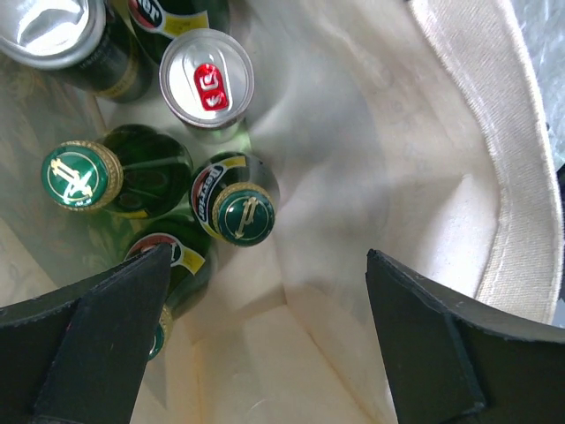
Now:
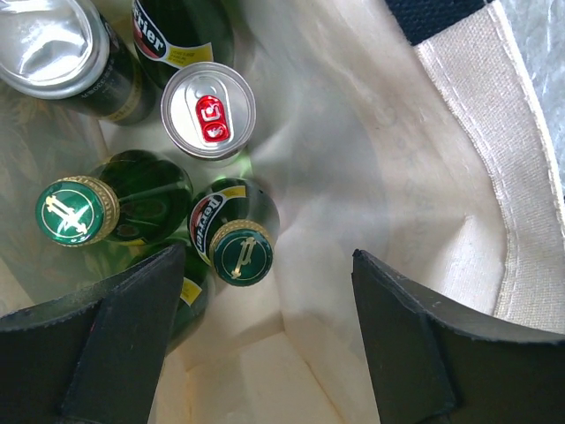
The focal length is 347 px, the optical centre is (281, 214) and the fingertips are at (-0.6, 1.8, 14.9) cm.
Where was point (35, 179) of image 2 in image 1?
[37, 154]
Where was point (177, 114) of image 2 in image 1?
[175, 83]
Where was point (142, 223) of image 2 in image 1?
[144, 194]
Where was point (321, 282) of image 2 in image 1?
[322, 251]
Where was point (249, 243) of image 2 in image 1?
[251, 203]
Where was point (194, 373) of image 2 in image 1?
[200, 346]
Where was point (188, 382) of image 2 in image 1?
[195, 355]
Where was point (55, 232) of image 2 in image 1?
[61, 195]
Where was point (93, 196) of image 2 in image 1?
[97, 159]
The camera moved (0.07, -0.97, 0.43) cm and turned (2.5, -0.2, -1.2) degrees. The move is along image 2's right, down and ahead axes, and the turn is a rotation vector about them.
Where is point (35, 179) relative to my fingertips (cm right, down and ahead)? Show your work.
In image 1: (37, 154)
Lens distortion: small, but the shift is too small to rely on once the turn is undone
Depth ≈ 20.6 cm
Right of the camera ≈ -14.8 cm
Down from the camera ≈ -2.1 cm
From the fingertips = (right, down, depth) - fingertips = (-14.8, -2.1, 20.6) - (-0.6, 1.8, 14.9) = (-14.2, -3.9, 5.7) cm
Would the fingertips close on that exact spot? no
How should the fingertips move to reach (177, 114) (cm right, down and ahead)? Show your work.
In image 1: (175, 83)
Lens distortion: small
Without the rotation = (175, 83) rotated by (-2.5, 0.2, 1.2) degrees = (181, 98)
Shift in y = 98 - 114 = -16 px
Pixels from centre = 98 - 214 = -116 px
Depth = (focal length × move down - pixels from centre × move ahead) / shift = (347 × (-0.97) - (-116) × 0.43) / (-16) = (-336.59 - (-49.88)) / (-16) = -286.71 / (-16) = 17.9 cm
Right of the camera = (x - centre x) × depth / focal length = (177 - 281) × 17.9 / 347 = -5.4 cm
Down from the camera = (y - centre y) × depth / focal length = (114 - 214) × 17.9 / 347 = -5.2 cm
From the fingertips = (right, down, depth) - fingertips = (-5.4, -5.2, 17.9) - (-0.6, 1.8, 14.9) = (-4.8, -7.0, 3.0) cm
Would the fingertips close on that exact spot? no
